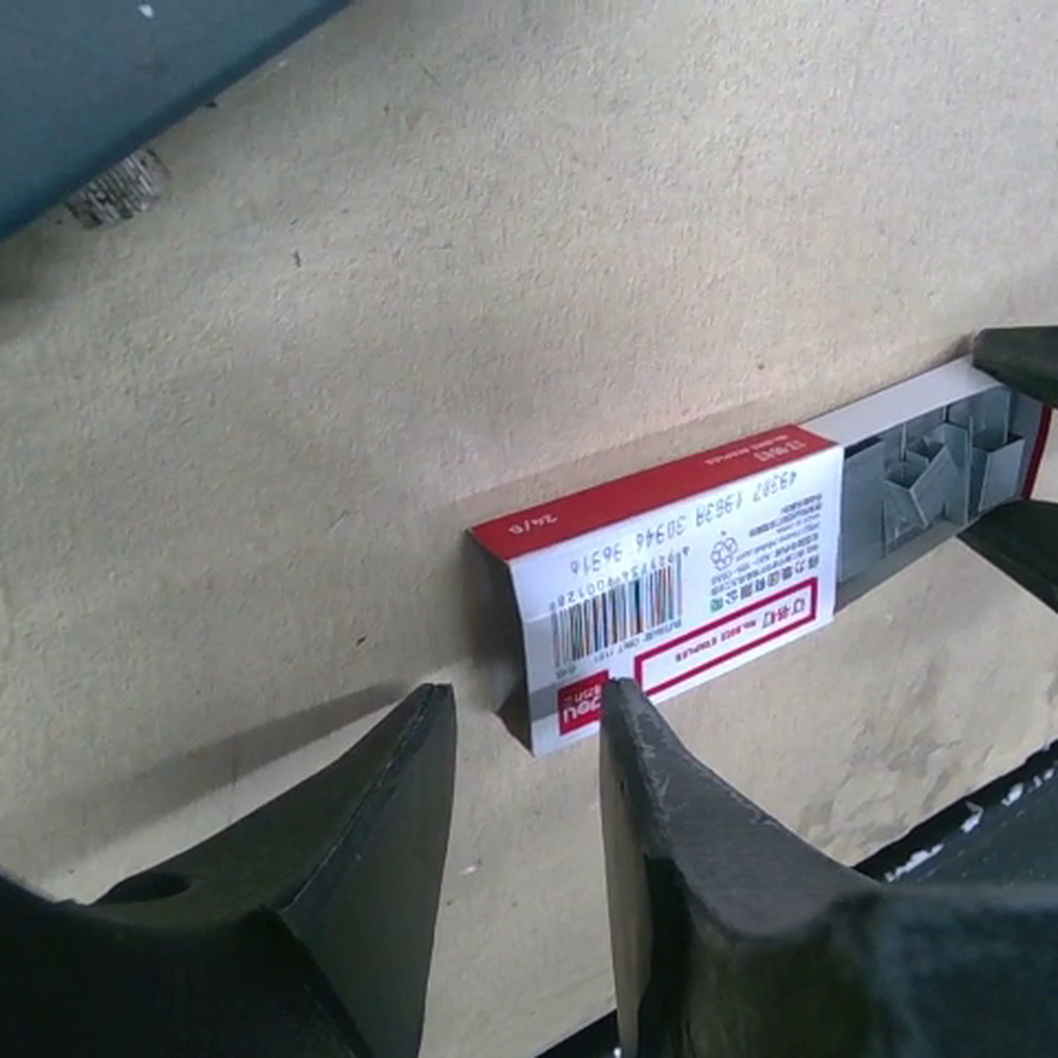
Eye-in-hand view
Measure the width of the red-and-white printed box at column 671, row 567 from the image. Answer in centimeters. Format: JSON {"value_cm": 4.0}
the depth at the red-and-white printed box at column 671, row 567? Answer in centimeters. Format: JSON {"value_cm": 15.8}
